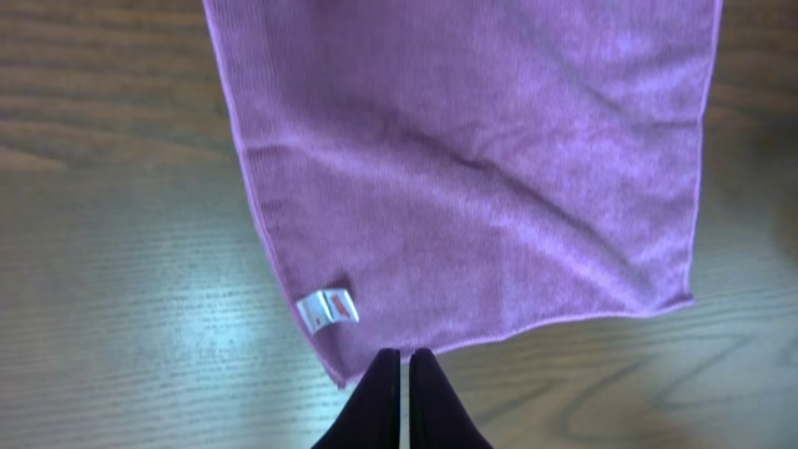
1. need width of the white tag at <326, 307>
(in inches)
0.8
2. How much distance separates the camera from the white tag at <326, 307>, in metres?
0.239
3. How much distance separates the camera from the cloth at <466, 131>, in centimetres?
23.9
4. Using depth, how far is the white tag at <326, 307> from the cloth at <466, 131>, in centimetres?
13.3
